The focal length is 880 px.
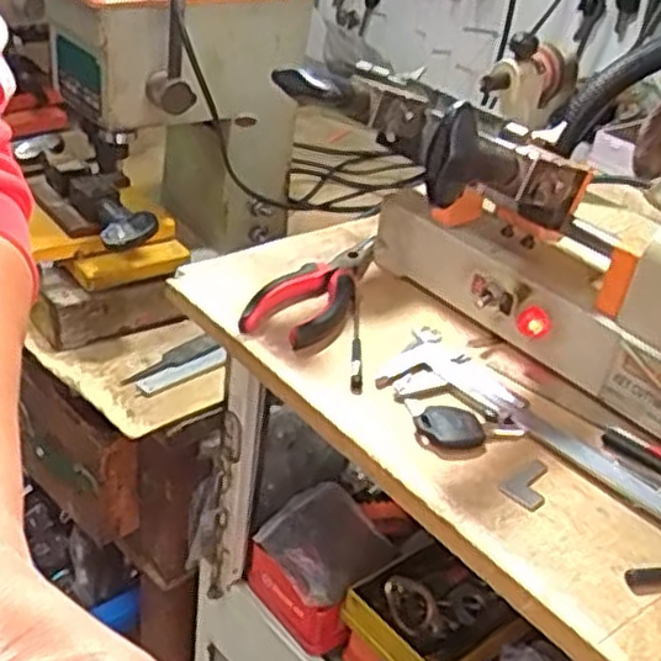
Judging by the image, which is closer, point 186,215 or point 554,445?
point 554,445

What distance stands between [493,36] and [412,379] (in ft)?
2.349

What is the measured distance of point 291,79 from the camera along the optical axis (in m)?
0.512

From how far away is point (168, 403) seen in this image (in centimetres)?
66.6

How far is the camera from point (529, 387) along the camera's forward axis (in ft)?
1.746

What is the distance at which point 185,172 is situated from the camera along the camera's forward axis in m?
0.817

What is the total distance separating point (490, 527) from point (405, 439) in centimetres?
7.0

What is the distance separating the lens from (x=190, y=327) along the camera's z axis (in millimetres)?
779

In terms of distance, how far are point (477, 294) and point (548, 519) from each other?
0.176 metres

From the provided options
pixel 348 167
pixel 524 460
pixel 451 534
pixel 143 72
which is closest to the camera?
pixel 451 534

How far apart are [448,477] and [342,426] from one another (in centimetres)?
6.6

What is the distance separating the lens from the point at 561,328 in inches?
20.69

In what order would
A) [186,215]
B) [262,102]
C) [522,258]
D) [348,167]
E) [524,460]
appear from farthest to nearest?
[348,167] → [186,215] → [262,102] → [522,258] → [524,460]

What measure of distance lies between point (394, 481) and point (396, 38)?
2.963ft

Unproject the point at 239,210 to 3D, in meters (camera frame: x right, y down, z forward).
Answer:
(-0.083, -0.109, 0.797)

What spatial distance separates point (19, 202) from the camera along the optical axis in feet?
1.061

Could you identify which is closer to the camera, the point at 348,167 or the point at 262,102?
the point at 262,102

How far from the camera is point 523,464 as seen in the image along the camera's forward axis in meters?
0.474

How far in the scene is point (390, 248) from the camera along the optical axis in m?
0.620

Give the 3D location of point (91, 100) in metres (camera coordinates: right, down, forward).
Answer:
(-0.189, -0.182, 0.688)

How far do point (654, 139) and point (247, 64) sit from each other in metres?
0.334

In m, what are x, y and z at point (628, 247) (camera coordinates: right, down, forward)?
(0.162, -0.045, 0.497)

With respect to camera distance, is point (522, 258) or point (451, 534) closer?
point (451, 534)
